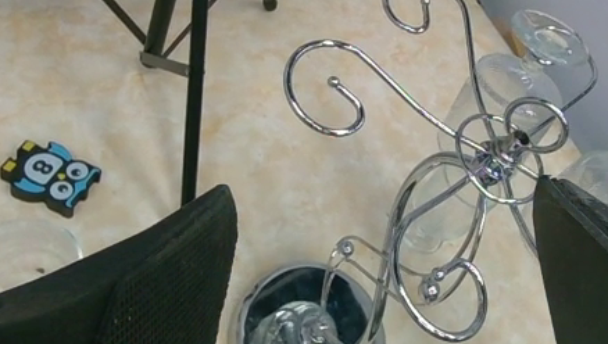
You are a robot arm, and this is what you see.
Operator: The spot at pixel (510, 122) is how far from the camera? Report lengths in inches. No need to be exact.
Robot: 12 inches
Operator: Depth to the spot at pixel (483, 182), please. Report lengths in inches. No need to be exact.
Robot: 13 inches
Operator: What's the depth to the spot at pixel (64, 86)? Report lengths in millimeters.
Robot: 631 millimeters
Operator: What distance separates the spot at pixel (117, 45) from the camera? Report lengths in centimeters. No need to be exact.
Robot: 68 centimeters
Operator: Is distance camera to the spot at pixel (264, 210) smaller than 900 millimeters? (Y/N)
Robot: Y
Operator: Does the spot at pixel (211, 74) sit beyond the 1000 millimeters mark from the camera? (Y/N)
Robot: N
